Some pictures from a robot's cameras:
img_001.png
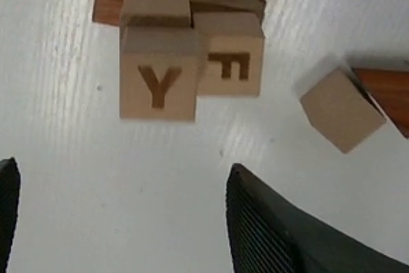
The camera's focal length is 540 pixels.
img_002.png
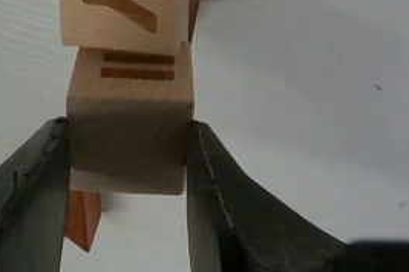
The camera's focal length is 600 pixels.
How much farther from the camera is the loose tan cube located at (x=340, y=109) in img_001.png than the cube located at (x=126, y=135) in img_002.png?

14.6 centimetres

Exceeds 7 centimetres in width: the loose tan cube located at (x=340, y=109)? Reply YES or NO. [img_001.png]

NO

